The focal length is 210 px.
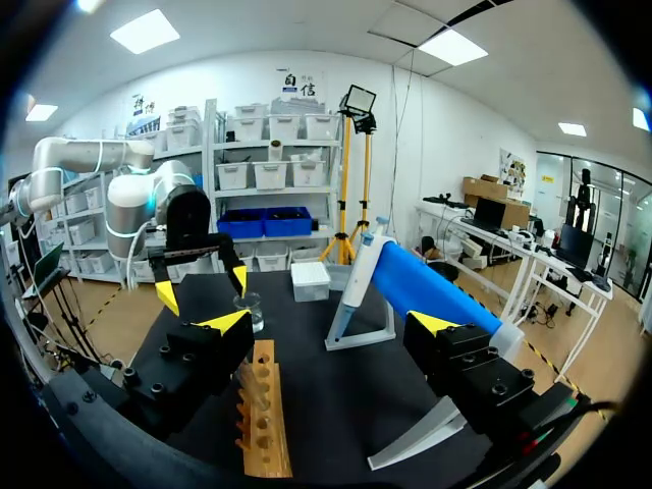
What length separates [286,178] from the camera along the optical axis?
6.205 ft

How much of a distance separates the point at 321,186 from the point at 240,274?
1.69 metres

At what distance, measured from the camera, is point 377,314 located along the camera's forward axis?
550 mm

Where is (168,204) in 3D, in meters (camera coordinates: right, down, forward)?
(-0.212, -0.045, 0.221)

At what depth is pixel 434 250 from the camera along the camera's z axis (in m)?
2.18

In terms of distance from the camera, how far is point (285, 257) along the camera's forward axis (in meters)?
2.02

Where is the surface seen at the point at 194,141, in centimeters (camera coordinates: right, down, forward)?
(-131.3, -94.0, 160.9)

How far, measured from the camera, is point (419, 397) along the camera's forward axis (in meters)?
0.29

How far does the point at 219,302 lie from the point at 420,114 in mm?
2987

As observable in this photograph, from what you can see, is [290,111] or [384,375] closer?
[384,375]

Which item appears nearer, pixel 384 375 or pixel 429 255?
pixel 384 375

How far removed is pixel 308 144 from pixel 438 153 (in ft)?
6.41

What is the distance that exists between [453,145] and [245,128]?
2.79 metres

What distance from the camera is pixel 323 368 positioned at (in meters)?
0.38

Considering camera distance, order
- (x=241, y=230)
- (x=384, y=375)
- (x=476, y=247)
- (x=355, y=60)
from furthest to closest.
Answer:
1. (x=476, y=247)
2. (x=355, y=60)
3. (x=241, y=230)
4. (x=384, y=375)

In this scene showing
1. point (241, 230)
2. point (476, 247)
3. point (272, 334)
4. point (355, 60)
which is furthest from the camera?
point (476, 247)

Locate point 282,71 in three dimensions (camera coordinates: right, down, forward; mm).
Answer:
(-539, -1883, 1844)

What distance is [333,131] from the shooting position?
173.4cm

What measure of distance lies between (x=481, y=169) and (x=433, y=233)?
156.1cm

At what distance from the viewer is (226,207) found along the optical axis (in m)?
2.20

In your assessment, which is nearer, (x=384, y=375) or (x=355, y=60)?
(x=384, y=375)

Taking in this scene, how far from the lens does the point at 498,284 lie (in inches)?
79.46

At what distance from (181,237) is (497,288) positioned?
2.37 m
